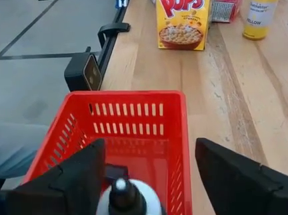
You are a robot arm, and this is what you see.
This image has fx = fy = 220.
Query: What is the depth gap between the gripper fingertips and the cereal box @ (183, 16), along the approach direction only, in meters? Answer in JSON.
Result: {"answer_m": 0.236}
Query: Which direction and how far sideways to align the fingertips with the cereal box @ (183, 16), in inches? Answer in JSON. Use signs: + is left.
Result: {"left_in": -2.5}
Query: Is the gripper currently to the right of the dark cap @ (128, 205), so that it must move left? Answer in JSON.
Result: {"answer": true}
